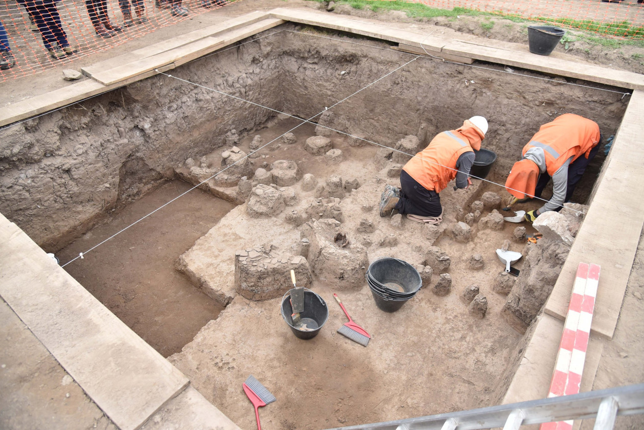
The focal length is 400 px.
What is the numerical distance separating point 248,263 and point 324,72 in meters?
4.30

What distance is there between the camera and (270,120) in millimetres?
7645

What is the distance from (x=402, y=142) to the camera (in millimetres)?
6127

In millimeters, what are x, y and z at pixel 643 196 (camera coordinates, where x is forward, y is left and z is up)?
(3526, -2850, 167)

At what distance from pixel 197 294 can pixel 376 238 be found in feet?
7.27

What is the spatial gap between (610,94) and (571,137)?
0.99 meters

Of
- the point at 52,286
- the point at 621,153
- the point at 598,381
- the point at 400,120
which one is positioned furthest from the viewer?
the point at 400,120

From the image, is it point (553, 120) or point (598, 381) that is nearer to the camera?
point (598, 381)

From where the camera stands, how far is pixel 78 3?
7.73 metres

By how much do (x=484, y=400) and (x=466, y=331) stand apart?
2.34ft

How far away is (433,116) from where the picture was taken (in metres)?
6.26

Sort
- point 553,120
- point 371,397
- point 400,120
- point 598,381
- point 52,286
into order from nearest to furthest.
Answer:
point 598,381 < point 52,286 < point 371,397 < point 553,120 < point 400,120

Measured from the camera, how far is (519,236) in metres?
4.92

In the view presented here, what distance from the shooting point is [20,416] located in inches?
90.2

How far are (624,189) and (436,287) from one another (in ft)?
6.36

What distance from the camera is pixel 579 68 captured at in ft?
17.1

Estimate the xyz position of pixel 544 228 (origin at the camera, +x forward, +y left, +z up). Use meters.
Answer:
(3.62, -2.02, -0.12)

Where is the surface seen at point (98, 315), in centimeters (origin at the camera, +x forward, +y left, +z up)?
(273, 154, -69)

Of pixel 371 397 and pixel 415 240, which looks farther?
pixel 415 240

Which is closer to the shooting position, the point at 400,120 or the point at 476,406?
the point at 476,406

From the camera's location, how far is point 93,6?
667 centimetres

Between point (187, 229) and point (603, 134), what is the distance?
5.67 m

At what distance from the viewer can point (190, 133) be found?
6319 millimetres
